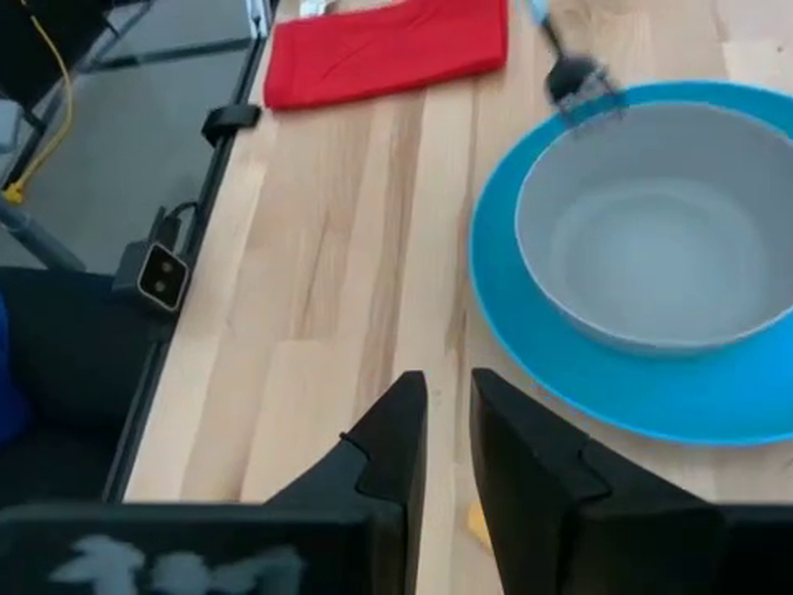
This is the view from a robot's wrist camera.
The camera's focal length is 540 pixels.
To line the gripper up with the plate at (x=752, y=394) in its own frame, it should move 18.1 centimeters to the right and 9.1 centimeters down.
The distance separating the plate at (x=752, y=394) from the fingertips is 25.5 centimeters.
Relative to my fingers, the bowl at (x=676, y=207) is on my right.
